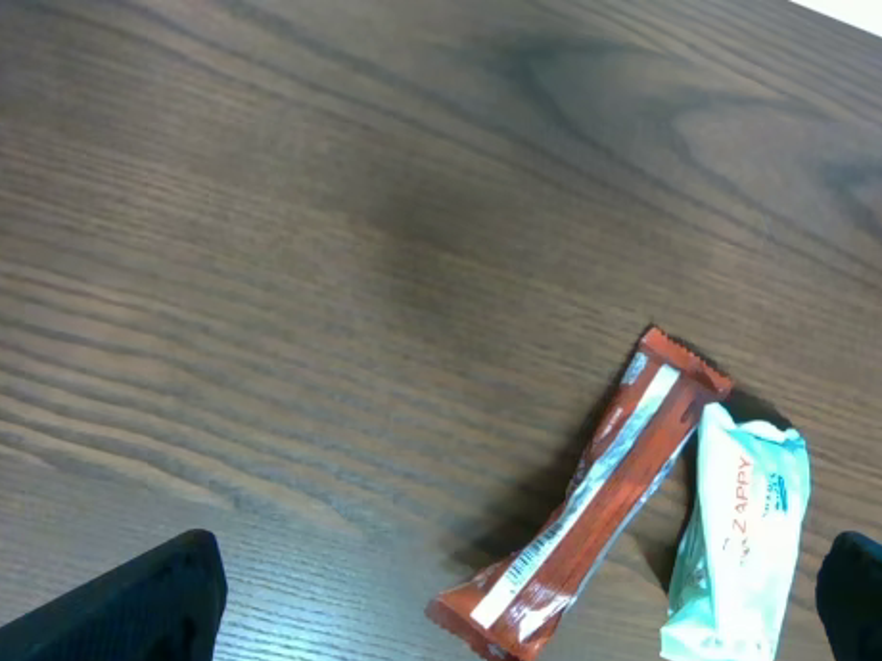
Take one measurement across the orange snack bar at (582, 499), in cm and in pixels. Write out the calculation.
Physical span ≈ 17.1 cm
Endpoints: (472, 649), (691, 353)
Apparent span = √((691 - 472)² + (649 - 353)²) = 368 px
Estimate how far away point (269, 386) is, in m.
0.284
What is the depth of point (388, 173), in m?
0.308
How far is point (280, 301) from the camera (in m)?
0.290
